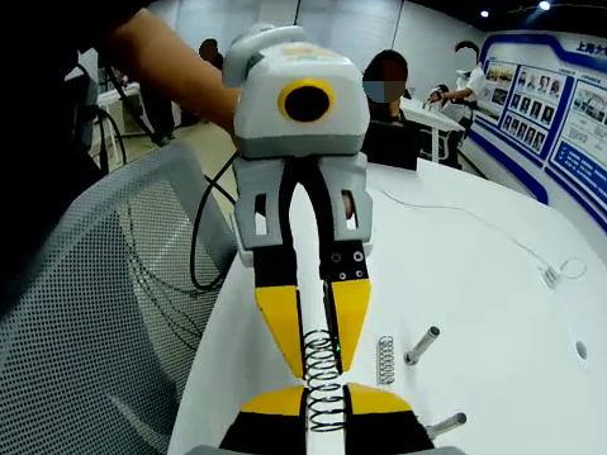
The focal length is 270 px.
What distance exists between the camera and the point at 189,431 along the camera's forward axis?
0.541 ft

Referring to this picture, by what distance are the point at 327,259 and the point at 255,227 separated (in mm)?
43

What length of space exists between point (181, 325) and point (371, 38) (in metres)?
4.802

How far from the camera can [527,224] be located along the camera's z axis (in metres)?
0.567

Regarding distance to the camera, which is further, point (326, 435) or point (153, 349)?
point (153, 349)

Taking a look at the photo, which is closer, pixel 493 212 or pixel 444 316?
pixel 444 316

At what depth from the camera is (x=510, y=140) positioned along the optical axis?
257.1cm

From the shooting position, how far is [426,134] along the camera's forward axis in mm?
2078

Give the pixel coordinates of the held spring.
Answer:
[323, 380]

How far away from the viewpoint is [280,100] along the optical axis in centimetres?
12.4

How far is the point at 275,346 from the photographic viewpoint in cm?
24.8

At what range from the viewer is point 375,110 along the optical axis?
1.110 meters

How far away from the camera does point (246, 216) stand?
149 mm

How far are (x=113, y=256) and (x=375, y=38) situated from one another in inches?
189.15

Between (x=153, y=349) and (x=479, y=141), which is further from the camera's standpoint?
(x=479, y=141)

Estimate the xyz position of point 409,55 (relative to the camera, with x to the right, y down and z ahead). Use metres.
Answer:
(1.676, -2.990, 3.576)

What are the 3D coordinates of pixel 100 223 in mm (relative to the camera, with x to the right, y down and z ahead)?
(-194, -11, 202)

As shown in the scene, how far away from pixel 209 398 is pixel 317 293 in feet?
0.565
